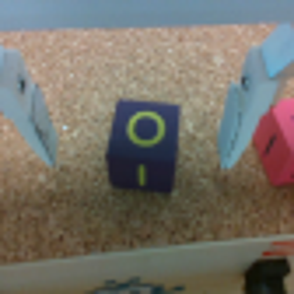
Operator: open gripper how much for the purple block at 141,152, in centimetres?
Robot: 3.2 cm
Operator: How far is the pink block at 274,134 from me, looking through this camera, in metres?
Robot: 0.191 m
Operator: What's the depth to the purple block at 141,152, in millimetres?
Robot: 177 mm
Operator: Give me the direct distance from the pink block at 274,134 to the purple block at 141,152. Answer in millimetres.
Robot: 70 mm
